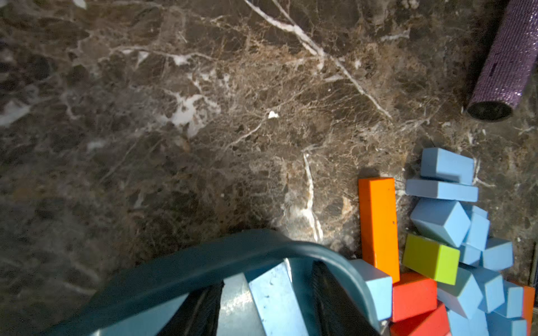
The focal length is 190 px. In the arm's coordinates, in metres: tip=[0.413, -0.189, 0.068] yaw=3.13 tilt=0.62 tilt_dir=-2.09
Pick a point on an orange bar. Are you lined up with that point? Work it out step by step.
Orange bar: pixel (376, 189)
Where the gripper would land, going straight down: (243, 238)
Gap right in the image ≈ 0.116 m
Gap up in the image ≈ 0.032 m
Image right, in the arm's axes = (cos(yaw), sin(yaw)) = (cos(3.13), sin(3.13)) = (-1.000, 0.012)
Image up, in the arm's axes = (-sin(yaw), cos(yaw)) = (-0.012, -1.000)
Move = gap right · image right + gap up · image up = 0.116 · (-1.000, 0.012) + 0.032 · (-0.012, -1.000) = (-0.116, -0.031) m
New position = tip + move = (0.413, -0.189) + (-0.116, -0.031) = (0.297, -0.220) m
Length of the move = √((-0.116)² + (-0.031)²) = 0.120 m
Lined up (within 0.02 m)? 0.120 ≥ 0.02, so no
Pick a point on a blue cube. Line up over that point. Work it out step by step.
Blue cube: pixel (424, 188)
Where the gripper would land, going straight down: (243, 238)
Gap right in the image ≈ 0.172 m
Gap up in the image ≈ 0.032 m
Image right, in the arm's axes = (cos(yaw), sin(yaw)) = (cos(3.13), sin(3.13)) = (-1.000, 0.012)
Image up, in the arm's axes = (-sin(yaw), cos(yaw)) = (-0.012, -1.000)
Move = gap right · image right + gap up · image up = 0.172 · (-1.000, 0.012) + 0.032 · (-0.012, -1.000) = (-0.172, -0.030) m
New position = tip + move = (0.413, -0.189) + (-0.172, -0.030) = (0.241, -0.219) m
Length of the move = √((-0.172)² + (-0.030)²) = 0.175 m
Lined up before moving (within 0.02 m)? 0.175 ≥ 0.02, so no
